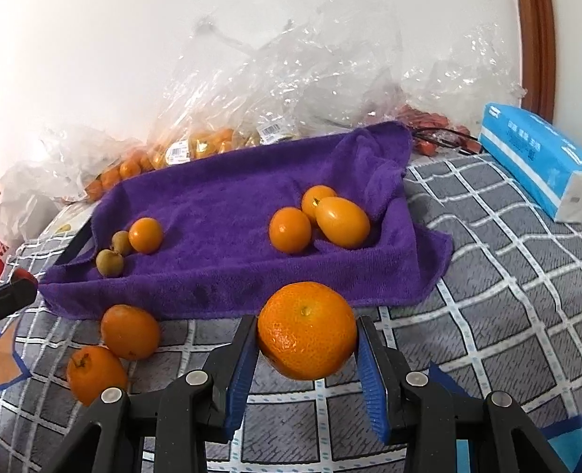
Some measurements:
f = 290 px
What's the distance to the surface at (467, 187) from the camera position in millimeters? 242
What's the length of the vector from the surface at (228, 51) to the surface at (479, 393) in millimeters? 470
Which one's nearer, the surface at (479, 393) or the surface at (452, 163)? surface at (479, 393)
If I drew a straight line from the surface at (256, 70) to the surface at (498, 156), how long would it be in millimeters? 351
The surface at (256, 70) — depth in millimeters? 386
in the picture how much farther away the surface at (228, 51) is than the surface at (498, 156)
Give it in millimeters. 104
